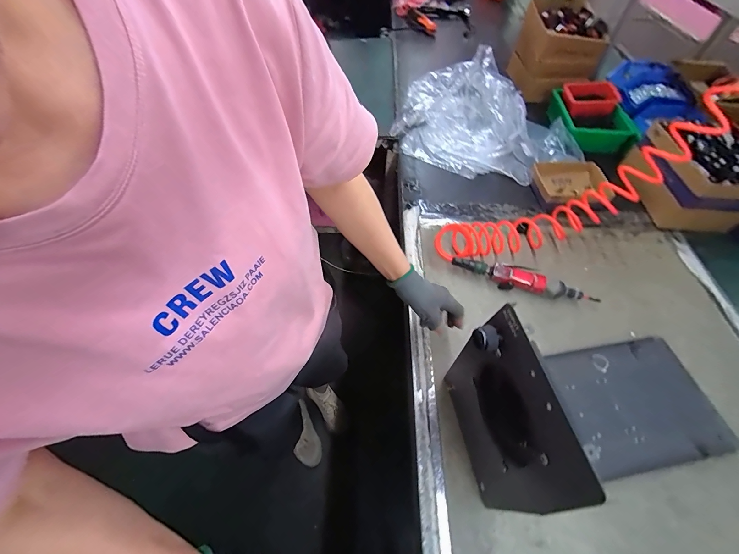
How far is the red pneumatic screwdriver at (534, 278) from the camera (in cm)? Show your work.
Edges: (451, 260), (600, 301)
Physical span across the line of sight ≈ 33.1 cm
Span in the image = sqrt((600 - 451)^2 + (301 - 260)^2) = 155 px
Focal length ≈ 310 px
Depth = focal length * physical span / span in the image = 310 * 33.1 / 155 = 66.2 cm
